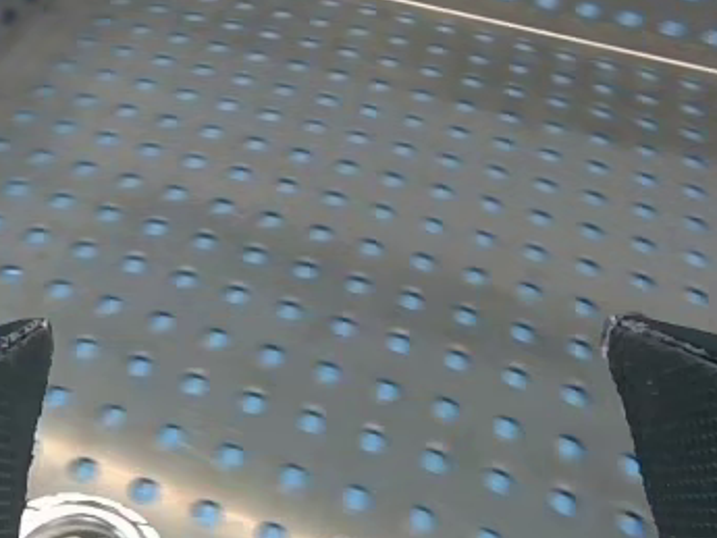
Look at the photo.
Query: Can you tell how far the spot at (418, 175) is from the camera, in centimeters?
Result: 28.5 centimeters
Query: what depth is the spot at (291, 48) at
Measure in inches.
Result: 12.5 inches
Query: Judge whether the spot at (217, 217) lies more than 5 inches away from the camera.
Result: yes
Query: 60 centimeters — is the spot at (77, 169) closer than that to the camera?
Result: yes
